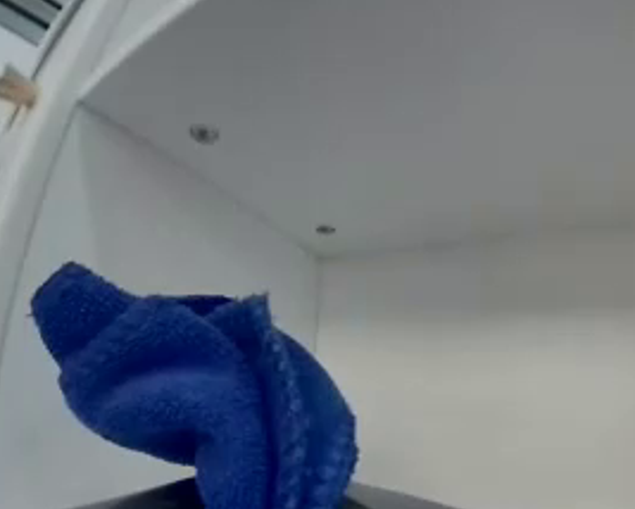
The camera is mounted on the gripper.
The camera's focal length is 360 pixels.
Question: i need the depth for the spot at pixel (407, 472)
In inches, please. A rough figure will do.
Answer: About 9 in.

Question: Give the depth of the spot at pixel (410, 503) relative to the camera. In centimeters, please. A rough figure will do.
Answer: About 8 cm.

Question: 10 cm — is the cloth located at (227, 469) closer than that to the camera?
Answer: Yep.

